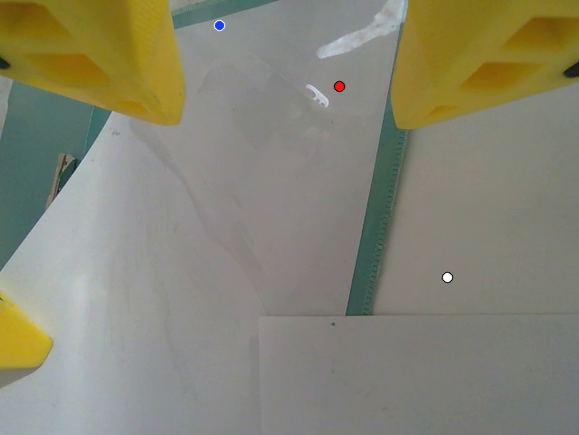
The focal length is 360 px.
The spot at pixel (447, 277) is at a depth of 0.12m.
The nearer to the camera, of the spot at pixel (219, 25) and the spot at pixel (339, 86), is the spot at pixel (339, 86).
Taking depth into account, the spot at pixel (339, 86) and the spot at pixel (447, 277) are 0.09m apart.
